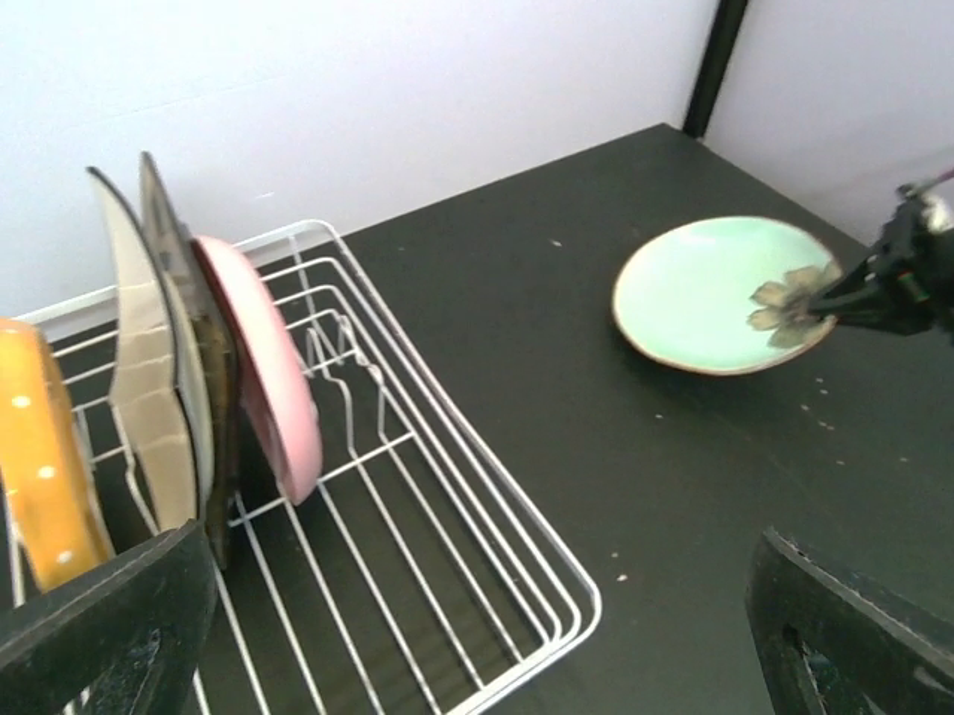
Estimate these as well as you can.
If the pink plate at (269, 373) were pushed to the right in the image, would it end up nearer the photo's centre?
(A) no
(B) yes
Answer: (B) yes
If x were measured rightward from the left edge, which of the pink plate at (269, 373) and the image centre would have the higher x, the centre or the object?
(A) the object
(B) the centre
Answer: (B) the centre
